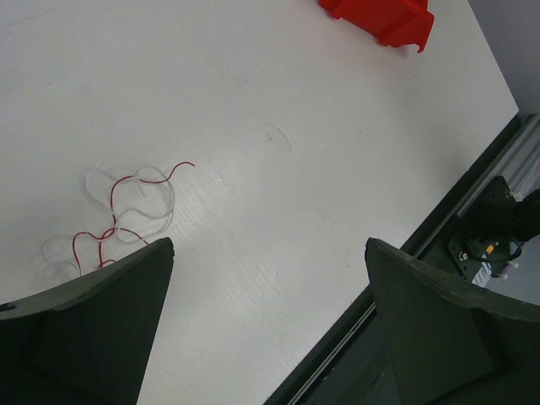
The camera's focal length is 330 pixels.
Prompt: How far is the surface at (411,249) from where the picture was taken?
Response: roughly 483 mm

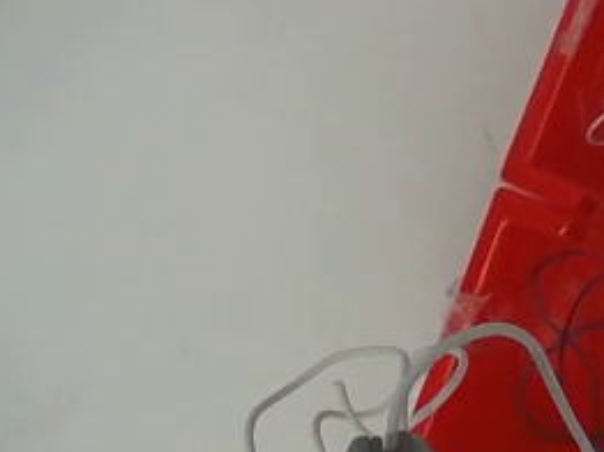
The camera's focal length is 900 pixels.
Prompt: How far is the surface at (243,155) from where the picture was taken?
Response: roughly 495 mm

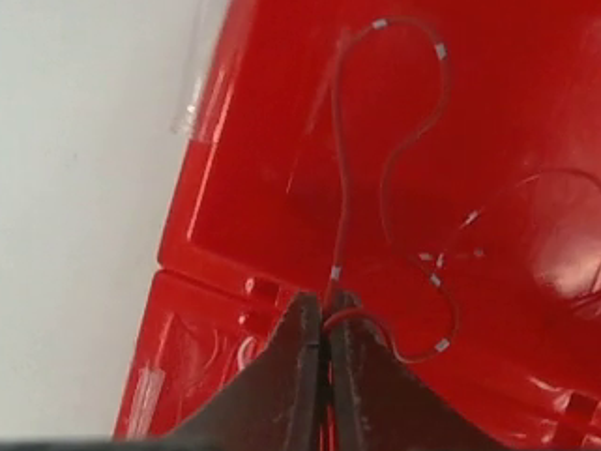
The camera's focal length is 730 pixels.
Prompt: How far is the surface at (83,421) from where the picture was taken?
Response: roughly 319 mm

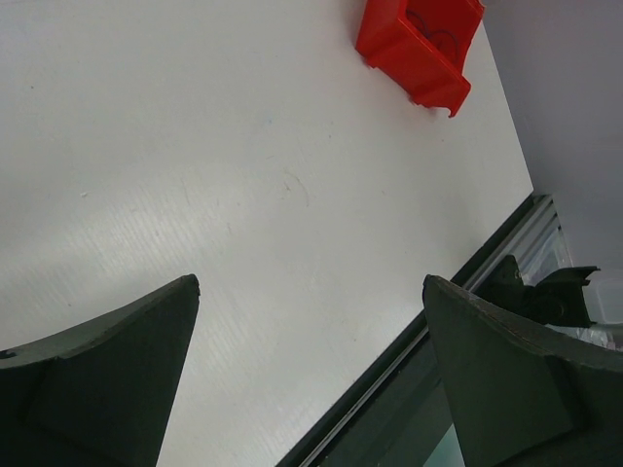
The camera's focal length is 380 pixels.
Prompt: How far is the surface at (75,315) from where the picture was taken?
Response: roughly 281 mm

